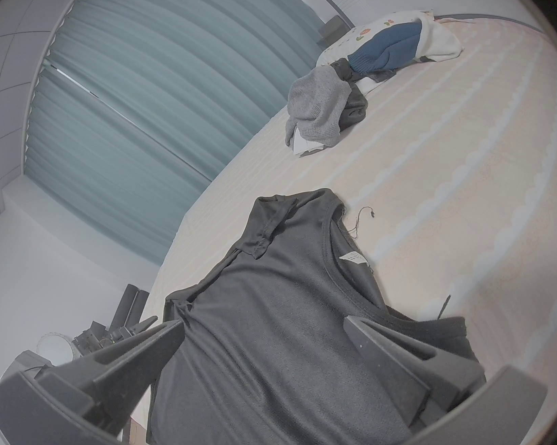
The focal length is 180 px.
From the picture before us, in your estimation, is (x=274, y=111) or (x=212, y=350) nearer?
(x=212, y=350)

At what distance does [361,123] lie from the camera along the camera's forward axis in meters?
0.310

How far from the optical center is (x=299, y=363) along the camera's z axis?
5.48 inches

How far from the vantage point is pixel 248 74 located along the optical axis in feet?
3.672

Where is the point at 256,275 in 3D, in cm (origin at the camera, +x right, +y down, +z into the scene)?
(-3.3, 8.2, 26.4)

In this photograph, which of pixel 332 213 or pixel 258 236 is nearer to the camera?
pixel 332 213

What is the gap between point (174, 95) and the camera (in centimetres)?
109.7

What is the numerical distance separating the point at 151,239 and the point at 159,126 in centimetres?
141.3

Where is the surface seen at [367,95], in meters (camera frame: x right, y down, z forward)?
(0.224, -0.311, 0.359)

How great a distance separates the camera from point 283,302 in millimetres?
198

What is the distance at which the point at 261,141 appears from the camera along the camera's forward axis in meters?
0.843

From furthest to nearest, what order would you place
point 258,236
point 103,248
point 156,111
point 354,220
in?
point 103,248 → point 156,111 → point 258,236 → point 354,220

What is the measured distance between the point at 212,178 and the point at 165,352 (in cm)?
170.2

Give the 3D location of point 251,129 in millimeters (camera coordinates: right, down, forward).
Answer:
(-215, -790, 1382)

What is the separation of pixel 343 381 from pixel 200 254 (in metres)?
0.517

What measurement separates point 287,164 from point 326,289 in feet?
1.125

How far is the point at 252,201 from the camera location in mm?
458

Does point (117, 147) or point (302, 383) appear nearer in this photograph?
point (302, 383)

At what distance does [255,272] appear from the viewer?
0.271m

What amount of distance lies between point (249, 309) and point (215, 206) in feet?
1.910

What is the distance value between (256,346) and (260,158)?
0.619m

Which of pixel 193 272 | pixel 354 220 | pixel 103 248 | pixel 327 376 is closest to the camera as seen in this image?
pixel 327 376

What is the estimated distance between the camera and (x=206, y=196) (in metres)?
1.103
